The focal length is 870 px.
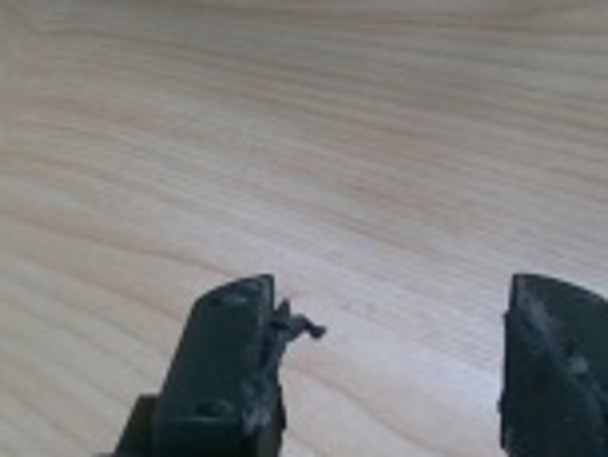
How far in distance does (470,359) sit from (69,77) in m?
0.16

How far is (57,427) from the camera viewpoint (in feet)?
0.70

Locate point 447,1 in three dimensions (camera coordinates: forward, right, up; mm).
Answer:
(220, 36, 56)

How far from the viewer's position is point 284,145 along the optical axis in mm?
222

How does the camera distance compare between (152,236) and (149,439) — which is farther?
(152,236)

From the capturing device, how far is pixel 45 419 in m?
0.22

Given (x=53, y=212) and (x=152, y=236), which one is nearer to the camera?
(x=152, y=236)

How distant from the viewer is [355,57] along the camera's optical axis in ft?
0.74

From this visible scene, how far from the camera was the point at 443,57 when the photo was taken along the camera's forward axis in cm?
21.3

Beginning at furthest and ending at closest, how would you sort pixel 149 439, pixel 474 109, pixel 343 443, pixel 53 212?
pixel 53 212
pixel 474 109
pixel 343 443
pixel 149 439

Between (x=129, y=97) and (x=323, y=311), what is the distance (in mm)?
101

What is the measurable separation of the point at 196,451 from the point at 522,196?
128 millimetres

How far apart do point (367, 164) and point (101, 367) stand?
8.3cm

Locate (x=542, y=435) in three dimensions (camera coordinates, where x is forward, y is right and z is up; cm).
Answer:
(9.1, 2.6, -2.2)

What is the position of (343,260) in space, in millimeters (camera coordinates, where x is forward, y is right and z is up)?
(198, 9, -8)

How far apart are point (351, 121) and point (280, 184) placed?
24mm

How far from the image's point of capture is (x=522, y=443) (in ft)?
0.33

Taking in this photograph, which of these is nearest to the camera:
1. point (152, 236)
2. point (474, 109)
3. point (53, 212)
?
point (474, 109)

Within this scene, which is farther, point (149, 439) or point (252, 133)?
point (252, 133)

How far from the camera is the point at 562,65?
197 millimetres

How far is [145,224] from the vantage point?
231mm

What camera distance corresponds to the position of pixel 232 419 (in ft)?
0.24
